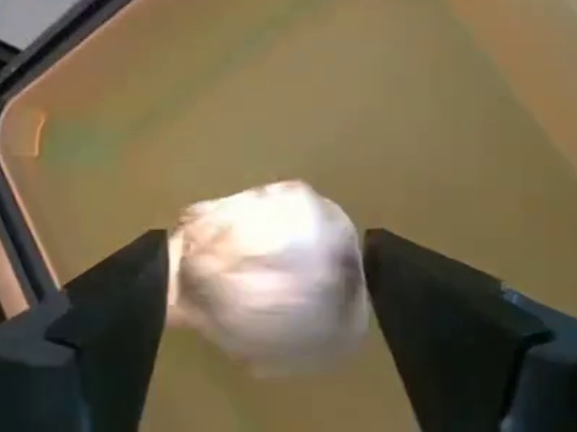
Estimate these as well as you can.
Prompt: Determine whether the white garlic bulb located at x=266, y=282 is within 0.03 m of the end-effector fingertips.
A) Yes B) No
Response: A)

